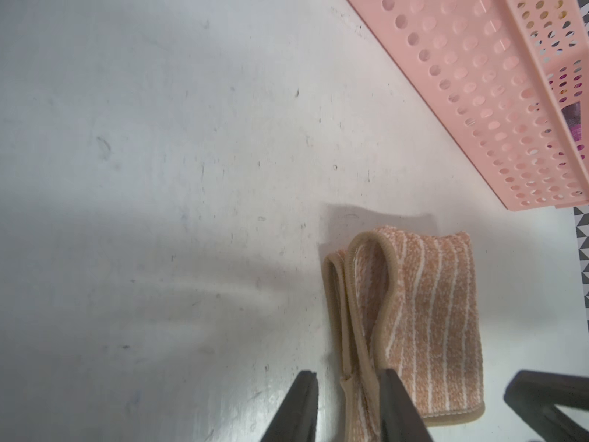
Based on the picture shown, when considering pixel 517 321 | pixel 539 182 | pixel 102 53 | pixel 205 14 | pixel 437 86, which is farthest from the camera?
pixel 517 321

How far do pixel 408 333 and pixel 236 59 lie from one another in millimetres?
180

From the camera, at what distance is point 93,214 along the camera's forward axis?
104 millimetres

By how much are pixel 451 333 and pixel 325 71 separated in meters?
0.19

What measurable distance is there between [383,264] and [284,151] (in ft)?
0.28

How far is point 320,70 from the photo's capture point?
0.17 meters

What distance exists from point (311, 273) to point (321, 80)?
12.3cm

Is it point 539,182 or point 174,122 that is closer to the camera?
point 174,122

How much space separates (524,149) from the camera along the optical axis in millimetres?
217

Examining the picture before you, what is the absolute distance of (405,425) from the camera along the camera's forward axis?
0.200ft

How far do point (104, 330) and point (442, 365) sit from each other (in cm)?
18.1

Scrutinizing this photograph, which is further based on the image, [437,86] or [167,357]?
[437,86]

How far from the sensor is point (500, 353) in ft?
0.80

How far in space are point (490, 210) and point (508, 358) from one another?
0.525 feet

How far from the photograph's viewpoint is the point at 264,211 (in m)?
0.14

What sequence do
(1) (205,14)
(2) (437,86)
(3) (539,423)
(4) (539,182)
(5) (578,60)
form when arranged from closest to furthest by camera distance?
1. (3) (539,423)
2. (1) (205,14)
3. (2) (437,86)
4. (4) (539,182)
5. (5) (578,60)

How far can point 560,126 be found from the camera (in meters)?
0.19

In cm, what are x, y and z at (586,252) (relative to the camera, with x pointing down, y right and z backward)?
(6.6, 66.0, -48.4)

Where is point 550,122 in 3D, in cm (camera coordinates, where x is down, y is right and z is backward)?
(-7.9, 21.7, -18.9)

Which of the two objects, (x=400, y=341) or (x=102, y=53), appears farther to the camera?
(x=400, y=341)

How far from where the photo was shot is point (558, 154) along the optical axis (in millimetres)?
206

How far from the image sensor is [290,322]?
0.439 ft

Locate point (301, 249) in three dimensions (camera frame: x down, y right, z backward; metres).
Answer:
(0.016, 0.005, -0.144)
